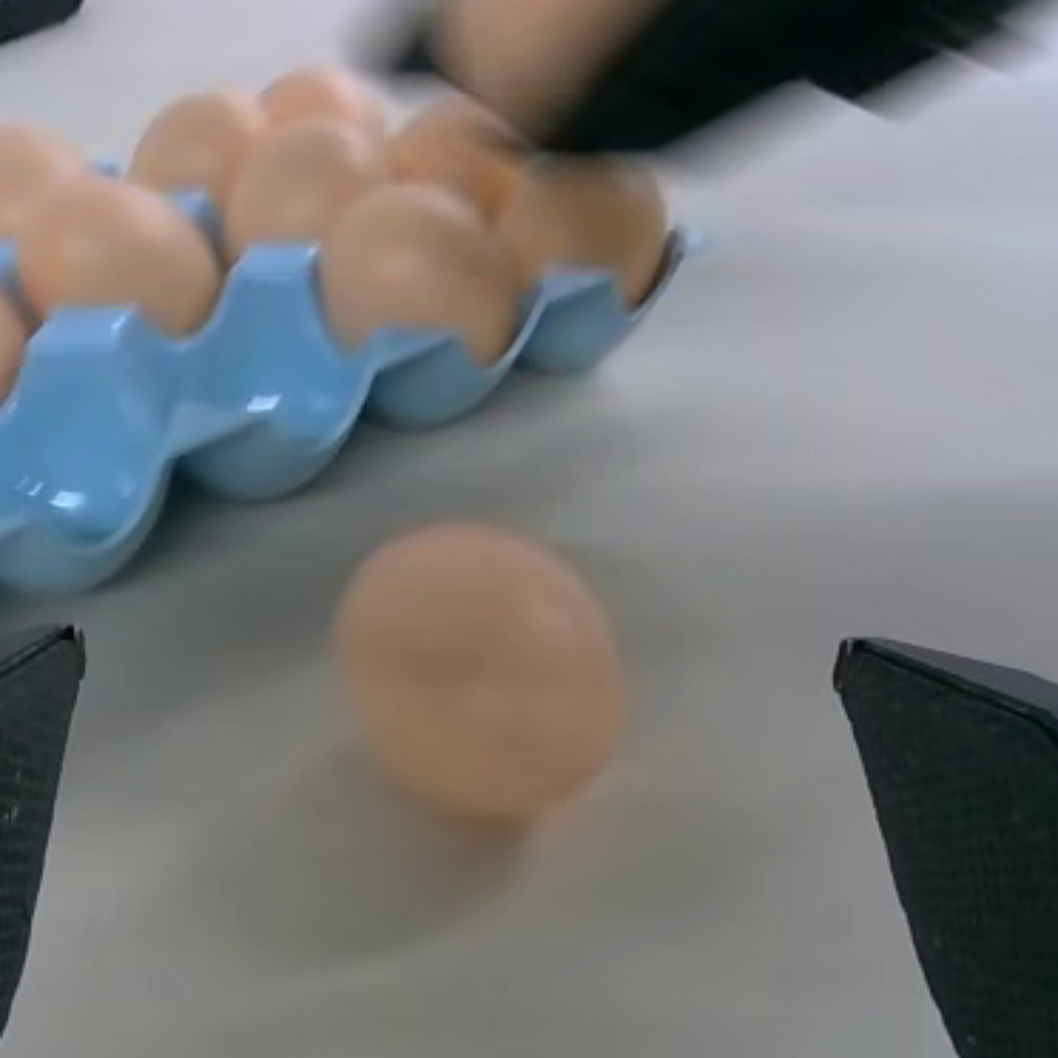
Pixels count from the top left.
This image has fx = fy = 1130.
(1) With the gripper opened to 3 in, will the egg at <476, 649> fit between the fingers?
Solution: yes
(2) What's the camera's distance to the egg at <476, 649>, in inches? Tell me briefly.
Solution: The egg at <476, 649> sits about 6.4 in away.
